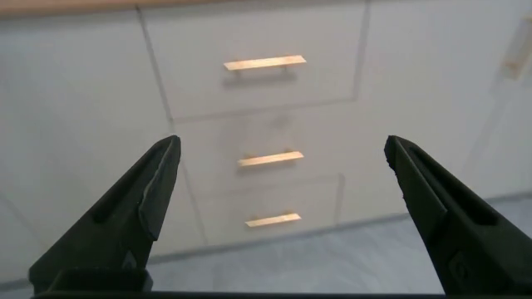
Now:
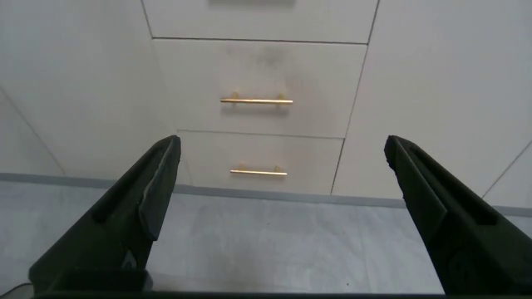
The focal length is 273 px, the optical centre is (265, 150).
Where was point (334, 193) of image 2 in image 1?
[339, 221]
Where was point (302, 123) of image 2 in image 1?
[309, 169]
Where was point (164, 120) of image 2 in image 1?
[184, 190]
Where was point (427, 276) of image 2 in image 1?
[429, 277]
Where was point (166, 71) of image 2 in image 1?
[189, 147]
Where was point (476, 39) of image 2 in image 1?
[430, 86]
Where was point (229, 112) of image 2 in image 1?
[246, 172]
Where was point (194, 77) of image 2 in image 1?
[215, 148]
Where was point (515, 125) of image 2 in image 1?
[464, 141]
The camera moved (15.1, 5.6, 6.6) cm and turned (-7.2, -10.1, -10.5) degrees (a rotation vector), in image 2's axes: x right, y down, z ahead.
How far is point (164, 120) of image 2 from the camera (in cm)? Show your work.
In image 1: (184, 190)
Lens distortion: small
Corrected for the turn = (184, 190) rotated by (7.2, 10.1, 10.5) degrees = (232, 144)
Parallax in x = 232 - 164 = 68 px
Pixels from centre = 232 - 265 = -33 px
Depth = (focal length * move right - pixels from centre * move ahead) / parallax = (273 * 15.1 - (-33) * 6.6) / 68 = (4122.3 - (-217.8)) / 68 = 4340.1 / 68 = 63.8 cm
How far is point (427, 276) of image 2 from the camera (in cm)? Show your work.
In image 1: (429, 277)
Lens distortion: small
Corrected for the turn = (429, 277) rotated by (7.2, 10.1, 10.5) degrees = (464, 283)
Parallax in x = 464 - 427 = 37 px
Pixels from centre = 464 - 265 = 199 px
Depth = (focal length * move right - pixels from centre * move ahead) / parallax = (273 * 15.1 - 199 * 6.6) / 37 = (4122.3 - 1313.4) / 37 = 2808.9 / 37 = 75.9 cm
